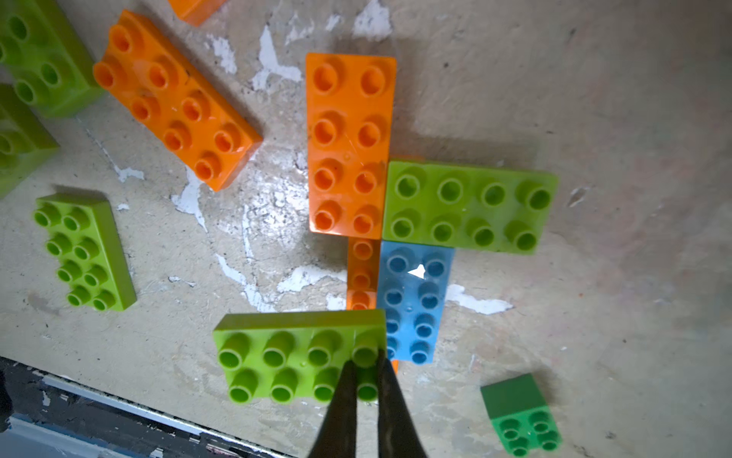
With a depth crop keeping only points closer than some threshold, which of the dark green square or the orange brick at pixel column 351, row 146 could be kept while the other is removed?
(A) the orange brick (B) the dark green square

(A) the orange brick

If the lime brick at pixel column 469, row 206 were moved slightly rightward in the frame, would it get farther from the orange brick at pixel column 351, row 146 in the image?
(A) yes (B) no

(A) yes

Sweeping the lime brick at pixel column 469, row 206 closer to the orange brick at pixel column 351, row 146: fingers go on which side of the lime brick at pixel column 469, row 206, left or right, in the camera view?
(A) right (B) left

(A) right

